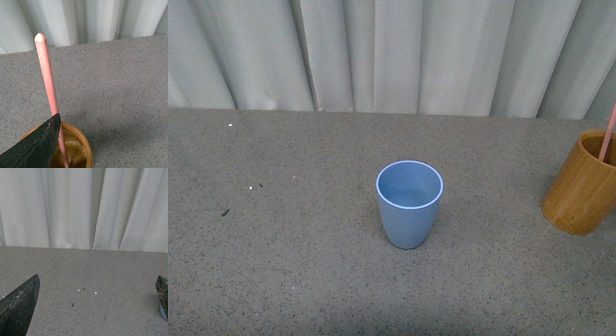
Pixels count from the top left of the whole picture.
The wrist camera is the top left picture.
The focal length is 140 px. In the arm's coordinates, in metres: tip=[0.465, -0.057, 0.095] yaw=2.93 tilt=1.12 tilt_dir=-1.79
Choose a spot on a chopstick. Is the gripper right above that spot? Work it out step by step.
Chopstick: at (47, 77)
Going straight down, the gripper lands at: (105, 153)
Offset right in the image ≈ -0.053 m
Offset up in the image ≈ 0.029 m
Image right, in the arm's axes = (cos(yaw), sin(yaw)) = (cos(2.93), sin(2.93)) = (-0.978, 0.210)
Image up, in the arm's axes = (-sin(yaw), cos(yaw)) = (-0.210, -0.978)
Move = offset right × image right + offset up × image up = -0.053 × (-0.978, 0.210) + 0.029 × (-0.210, -0.978) = (0.046, -0.039) m
Goal = tip + move = (0.465, -0.057) + (0.046, -0.039) = (0.511, -0.096) m
Length of the move = √(0.046² + (-0.039)²) = 0.060 m
Lined up (within 0.02 m)? 0.060 ≥ 0.02, so no
